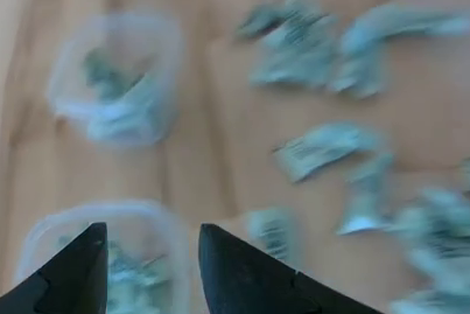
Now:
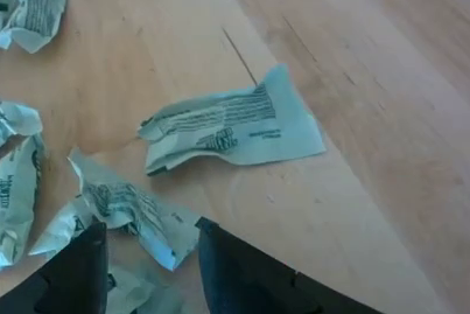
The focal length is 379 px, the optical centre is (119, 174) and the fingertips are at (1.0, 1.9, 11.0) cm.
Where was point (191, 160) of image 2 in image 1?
out of view
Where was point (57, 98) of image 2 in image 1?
[386, 129]
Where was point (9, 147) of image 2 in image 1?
[365, 156]
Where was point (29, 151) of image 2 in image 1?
[386, 162]
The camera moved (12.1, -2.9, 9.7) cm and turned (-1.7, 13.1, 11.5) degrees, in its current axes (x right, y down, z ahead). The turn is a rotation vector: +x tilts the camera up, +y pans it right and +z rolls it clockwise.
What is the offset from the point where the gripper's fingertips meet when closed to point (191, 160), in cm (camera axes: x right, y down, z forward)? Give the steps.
In image 1: out of view, so can't triangulate
Depth: about 13.2 cm
Right of the camera = (x - centre x) * depth / focal length = (191 - 119) * 13.2 / 379 = 2.5 cm
Down from the camera = (y - centre y) * depth / focal length = (160 - 174) * 13.2 / 379 = -0.5 cm
From the fingertips = (right, down, depth) - fingertips = (2.5, -0.5, 13.2) - (1.0, 1.9, 11.0) = (1.5, -2.4, 2.2) cm
If I closed now, would that point be between the fingertips? no
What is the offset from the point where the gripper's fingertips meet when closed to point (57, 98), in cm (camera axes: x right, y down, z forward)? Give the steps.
In image 1: (386, 129)
Lens distortion: small
With the camera's turn undone = (386, 129) rotated by (1.7, -13.1, -11.5) degrees = (261, 85)
Shift in x = 261 - 57 = 204 px
Pixels from centre = 261 - 119 = 142 px
Depth = (focal length * move right - pixels from centre * move ahead) / shift = (379 * 12.1 - 142 * 9.7) / 204 = (4585.9 - 1377.4) / 204 = 3208.5 / 204 = 15.7 cm
Right of the camera = (x - centre x) * depth / focal length = (57 - 119) * 15.7 / 379 = -2.6 cm
Down from the camera = (y - centre y) * depth / focal length = (98 - 174) * 15.7 / 379 = -3.1 cm
From the fingertips = (right, down, depth) - fingertips = (-2.6, -3.1, 15.7) - (1.0, 1.9, 11.0) = (-3.6, -5.0, 4.7) cm
If I closed now, would that point be between the fingertips? no
